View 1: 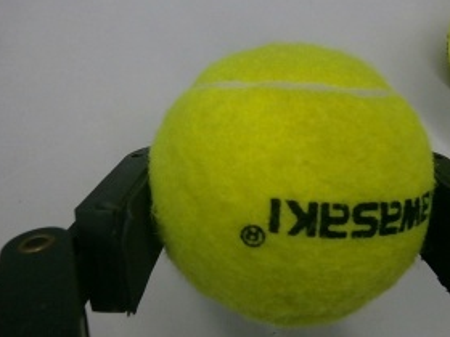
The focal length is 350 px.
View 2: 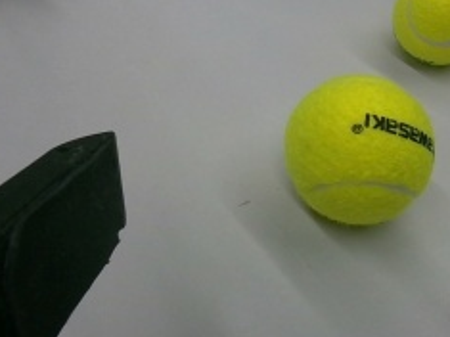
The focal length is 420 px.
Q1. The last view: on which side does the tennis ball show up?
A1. Right

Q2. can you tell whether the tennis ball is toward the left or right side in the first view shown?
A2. Right

